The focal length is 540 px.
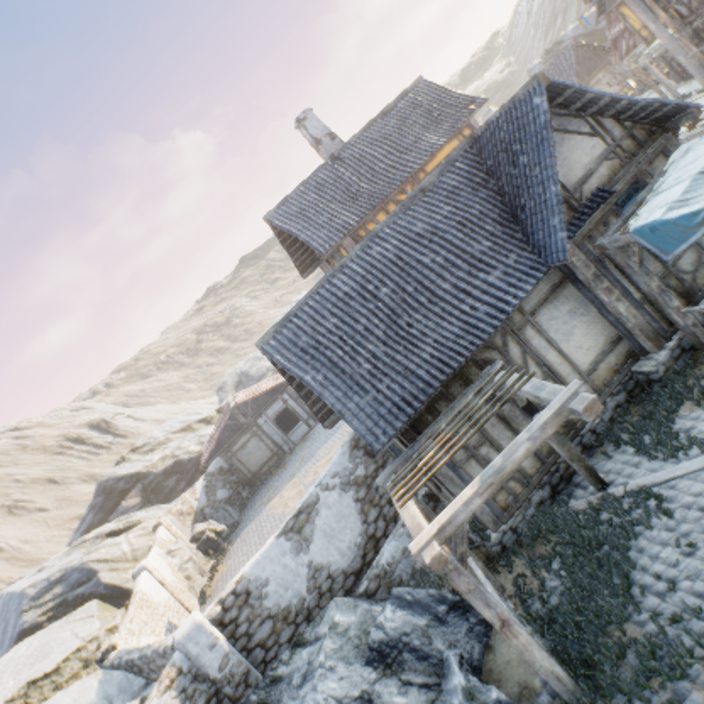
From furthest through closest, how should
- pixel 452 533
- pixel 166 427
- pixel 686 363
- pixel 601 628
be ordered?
pixel 166 427, pixel 686 363, pixel 601 628, pixel 452 533

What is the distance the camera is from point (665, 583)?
840 centimetres

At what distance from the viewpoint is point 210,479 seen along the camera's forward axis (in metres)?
31.7

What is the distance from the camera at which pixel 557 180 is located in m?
10.9

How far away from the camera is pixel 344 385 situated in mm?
11409

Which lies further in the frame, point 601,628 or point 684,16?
point 684,16

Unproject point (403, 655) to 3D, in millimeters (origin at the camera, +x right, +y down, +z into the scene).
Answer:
(837, 5128, 9922)

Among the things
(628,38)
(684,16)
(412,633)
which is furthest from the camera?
(628,38)

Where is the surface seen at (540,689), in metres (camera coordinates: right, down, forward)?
(2.70, 4.84, 8.62)

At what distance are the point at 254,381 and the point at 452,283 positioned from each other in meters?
44.3

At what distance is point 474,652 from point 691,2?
22.1 m

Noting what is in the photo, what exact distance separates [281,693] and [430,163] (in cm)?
1908

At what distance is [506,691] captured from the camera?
29.6 ft

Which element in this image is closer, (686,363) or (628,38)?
(686,363)

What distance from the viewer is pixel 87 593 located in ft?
82.1

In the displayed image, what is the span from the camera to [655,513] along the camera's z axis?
930cm

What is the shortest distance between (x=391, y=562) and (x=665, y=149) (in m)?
11.2

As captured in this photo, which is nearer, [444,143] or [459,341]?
[459,341]

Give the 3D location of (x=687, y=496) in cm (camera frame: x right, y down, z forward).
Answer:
(528, 222, 924)

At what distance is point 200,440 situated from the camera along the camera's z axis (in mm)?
44881

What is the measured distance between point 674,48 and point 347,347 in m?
18.1

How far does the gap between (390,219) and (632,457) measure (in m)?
7.23

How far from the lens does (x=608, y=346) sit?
1224 cm
